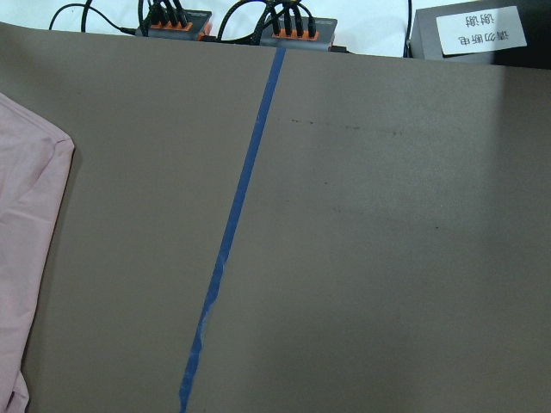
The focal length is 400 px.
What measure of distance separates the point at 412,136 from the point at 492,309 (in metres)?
0.157

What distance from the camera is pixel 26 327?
37.1cm

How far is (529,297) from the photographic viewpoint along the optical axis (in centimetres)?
30.4

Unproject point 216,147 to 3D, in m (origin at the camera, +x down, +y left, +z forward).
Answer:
(-0.057, 0.059, 0.391)

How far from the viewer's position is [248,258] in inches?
13.94

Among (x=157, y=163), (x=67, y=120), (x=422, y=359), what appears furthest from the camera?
(x=67, y=120)

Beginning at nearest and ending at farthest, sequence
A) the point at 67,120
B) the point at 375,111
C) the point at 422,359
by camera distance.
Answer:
the point at 422,359 < the point at 375,111 < the point at 67,120

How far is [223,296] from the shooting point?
34.9 centimetres

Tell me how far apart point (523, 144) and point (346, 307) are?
8.03 inches

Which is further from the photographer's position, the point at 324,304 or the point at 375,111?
the point at 375,111

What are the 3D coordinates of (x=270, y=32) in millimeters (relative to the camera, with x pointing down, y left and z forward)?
(-218, 7, 501)

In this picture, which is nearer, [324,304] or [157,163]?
[324,304]

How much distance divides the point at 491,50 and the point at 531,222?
189mm

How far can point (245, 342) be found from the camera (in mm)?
334

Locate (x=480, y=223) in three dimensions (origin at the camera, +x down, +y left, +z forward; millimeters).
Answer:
(15, -167, 326)

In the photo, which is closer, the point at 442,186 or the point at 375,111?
the point at 442,186

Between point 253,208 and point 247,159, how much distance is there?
0.050m

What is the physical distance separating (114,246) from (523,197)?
0.366 metres

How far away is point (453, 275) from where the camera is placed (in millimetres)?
319

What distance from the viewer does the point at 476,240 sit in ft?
1.059

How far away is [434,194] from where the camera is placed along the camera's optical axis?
33.9 centimetres

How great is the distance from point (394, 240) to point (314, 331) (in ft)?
0.332

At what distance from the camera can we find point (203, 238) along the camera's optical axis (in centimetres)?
36.8
